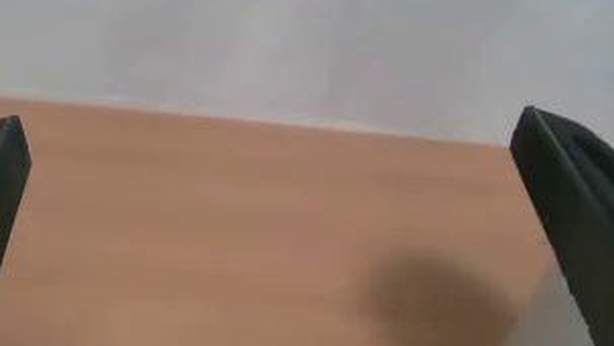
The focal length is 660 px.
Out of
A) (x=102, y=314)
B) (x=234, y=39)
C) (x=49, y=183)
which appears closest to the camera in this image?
(x=102, y=314)

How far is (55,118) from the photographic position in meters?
0.80

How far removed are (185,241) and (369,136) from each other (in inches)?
14.08

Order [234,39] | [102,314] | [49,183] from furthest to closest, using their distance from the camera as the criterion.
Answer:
[234,39] > [49,183] > [102,314]

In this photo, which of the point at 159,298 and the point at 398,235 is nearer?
the point at 159,298

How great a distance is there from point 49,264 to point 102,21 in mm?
356

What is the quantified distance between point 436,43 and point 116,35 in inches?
16.55

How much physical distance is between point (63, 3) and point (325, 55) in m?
0.34

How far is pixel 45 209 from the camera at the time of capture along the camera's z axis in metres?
0.66

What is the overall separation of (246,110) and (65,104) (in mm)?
247

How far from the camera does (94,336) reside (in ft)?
1.80

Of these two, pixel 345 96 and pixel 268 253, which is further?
pixel 345 96

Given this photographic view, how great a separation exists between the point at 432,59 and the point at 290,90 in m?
0.19

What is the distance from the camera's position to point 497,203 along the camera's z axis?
0.85 metres

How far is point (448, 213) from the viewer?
0.81 metres

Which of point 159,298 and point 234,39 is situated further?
point 234,39

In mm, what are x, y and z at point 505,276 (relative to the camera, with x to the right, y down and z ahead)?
(209, 110, 737)

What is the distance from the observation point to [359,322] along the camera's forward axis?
2.075 ft

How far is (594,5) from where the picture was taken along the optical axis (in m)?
0.89

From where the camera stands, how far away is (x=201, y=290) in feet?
2.03

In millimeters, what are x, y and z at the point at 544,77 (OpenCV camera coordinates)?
(320, -131, 947)

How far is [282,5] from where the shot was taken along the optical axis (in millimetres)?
835

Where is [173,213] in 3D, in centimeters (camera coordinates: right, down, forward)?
(-14.6, 4.3, 70.1)
